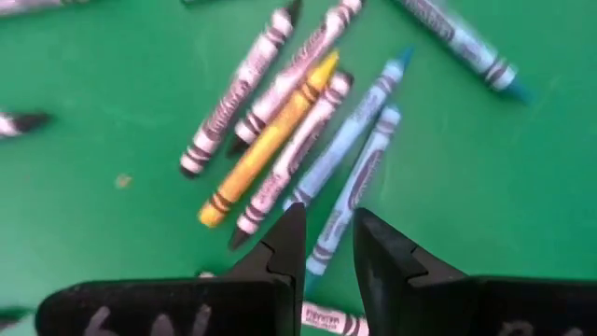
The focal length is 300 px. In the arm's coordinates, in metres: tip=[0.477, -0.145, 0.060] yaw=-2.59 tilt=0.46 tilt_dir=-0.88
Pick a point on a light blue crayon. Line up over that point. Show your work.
Light blue crayon: pixel (359, 177)
Going straight down, the gripper lands at: (328, 217)
Gap right in the picture ≈ 0.014 m
Gap up in the picture ≈ 0.016 m
Picture right, in the arm's axes = (cos(yaw), sin(yaw)) = (cos(-2.59), sin(-2.59)) = (-0.852, -0.524)
Picture up, in the arm's axes = (-sin(yaw), cos(yaw)) = (0.524, -0.852)
Move = gap right × picture right + gap up × picture up = 0.014 × (-0.852, -0.524) + 0.016 × (0.524, -0.852) = (-0.004, -0.021) m
New position = tip + move = (0.477, -0.145) + (-0.004, -0.021) = (0.473, -0.166) m
Distance to move = √((-0.004)² + (-0.021)²) = 0.021 m
Already lined up (within 0.02 m)? 0.021 ≥ 0.02, so no
